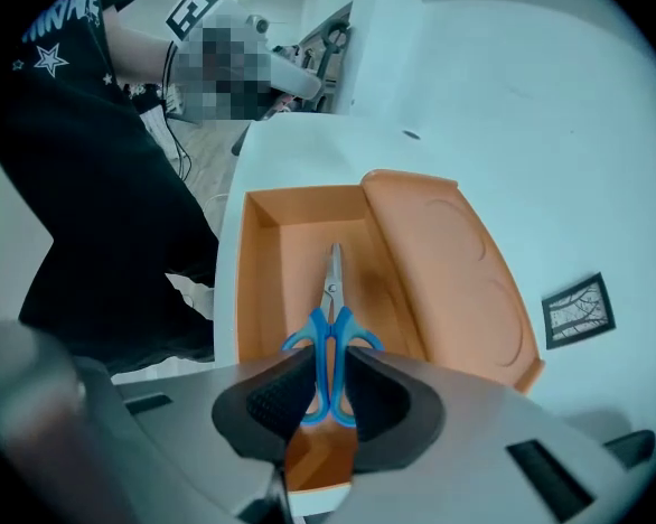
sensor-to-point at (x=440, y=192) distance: 20 cm
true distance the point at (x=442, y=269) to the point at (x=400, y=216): 7 cm
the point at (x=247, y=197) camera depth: 16 cm
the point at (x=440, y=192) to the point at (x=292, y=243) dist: 21 cm
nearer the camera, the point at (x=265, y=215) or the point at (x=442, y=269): The point at (x=442, y=269)
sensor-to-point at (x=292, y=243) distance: 19 cm
